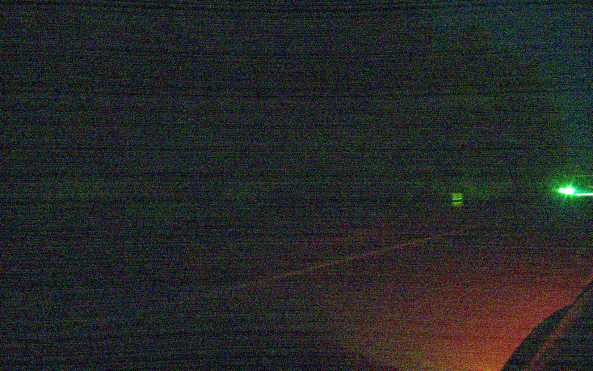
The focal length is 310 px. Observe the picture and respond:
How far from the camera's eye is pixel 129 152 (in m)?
8.54

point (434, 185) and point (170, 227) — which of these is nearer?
point (170, 227)

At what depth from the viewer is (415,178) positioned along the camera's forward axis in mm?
15366

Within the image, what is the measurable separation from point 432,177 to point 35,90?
16685 mm

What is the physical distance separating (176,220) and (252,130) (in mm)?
4097

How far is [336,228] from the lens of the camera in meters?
8.16

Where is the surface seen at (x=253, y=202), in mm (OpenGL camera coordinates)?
(-1286, -647, -10036)

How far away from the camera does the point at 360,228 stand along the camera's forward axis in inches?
319

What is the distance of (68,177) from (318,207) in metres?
6.57

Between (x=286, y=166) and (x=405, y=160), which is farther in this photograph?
(x=405, y=160)

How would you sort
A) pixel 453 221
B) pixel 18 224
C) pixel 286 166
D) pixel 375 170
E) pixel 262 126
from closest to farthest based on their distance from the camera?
pixel 18 224 < pixel 286 166 < pixel 262 126 < pixel 453 221 < pixel 375 170

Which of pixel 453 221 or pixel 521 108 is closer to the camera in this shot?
pixel 453 221

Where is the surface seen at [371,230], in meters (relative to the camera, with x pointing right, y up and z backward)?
(2.16, -1.28, -8.42)

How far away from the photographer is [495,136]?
23.6 metres

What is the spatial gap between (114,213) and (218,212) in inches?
85.2

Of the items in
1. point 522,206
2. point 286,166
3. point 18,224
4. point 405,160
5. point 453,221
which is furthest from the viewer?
point 522,206

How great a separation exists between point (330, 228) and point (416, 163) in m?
10.1

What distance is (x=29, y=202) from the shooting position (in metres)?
5.49

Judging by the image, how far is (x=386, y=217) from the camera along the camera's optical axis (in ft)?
30.6

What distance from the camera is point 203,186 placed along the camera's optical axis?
792cm

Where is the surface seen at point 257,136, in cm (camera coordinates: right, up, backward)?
(-109, 135, -953)

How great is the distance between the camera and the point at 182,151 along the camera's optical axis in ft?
26.3

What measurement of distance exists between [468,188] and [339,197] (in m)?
11.7
